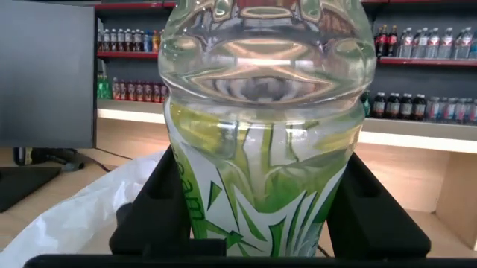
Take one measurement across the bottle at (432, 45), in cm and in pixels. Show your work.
Physical span ≈ 19.4 cm
Edge pixels: (430, 58), (437, 27)
Apparent span = sqrt((437 - 430)^2 + (58 - 27)^2) = 32 px
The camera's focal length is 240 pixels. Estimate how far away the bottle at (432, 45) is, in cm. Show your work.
Depth = focal length * physical span / apparent span = 240 * 19.4 / 32 = 145.5 cm
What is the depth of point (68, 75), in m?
0.496
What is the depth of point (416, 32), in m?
1.609
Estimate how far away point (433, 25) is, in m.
1.586
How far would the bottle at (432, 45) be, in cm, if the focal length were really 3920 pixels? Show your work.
Depth = focal length * physical span / apparent span = 3920 * 19.4 / 32 = 2376.5 cm
